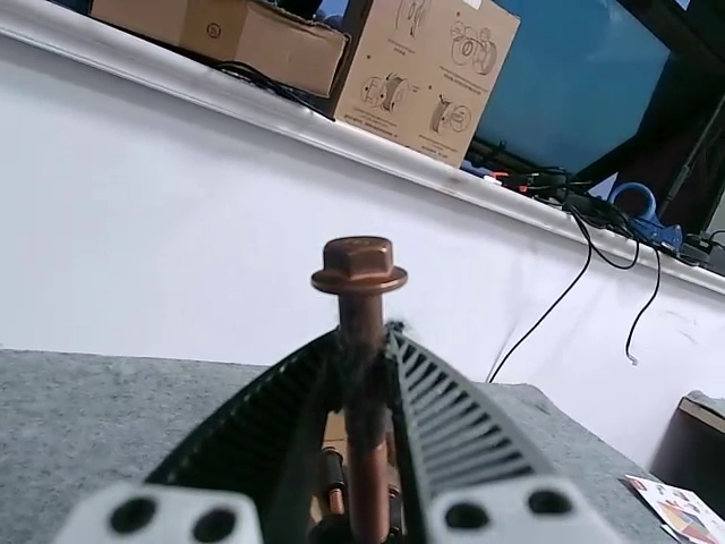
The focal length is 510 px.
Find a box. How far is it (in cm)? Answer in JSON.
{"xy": [419, 78], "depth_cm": 54.2}
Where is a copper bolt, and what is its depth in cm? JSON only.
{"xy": [358, 272], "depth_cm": 12.2}
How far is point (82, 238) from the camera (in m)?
0.42
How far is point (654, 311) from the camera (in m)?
0.87
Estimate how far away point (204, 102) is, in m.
0.41
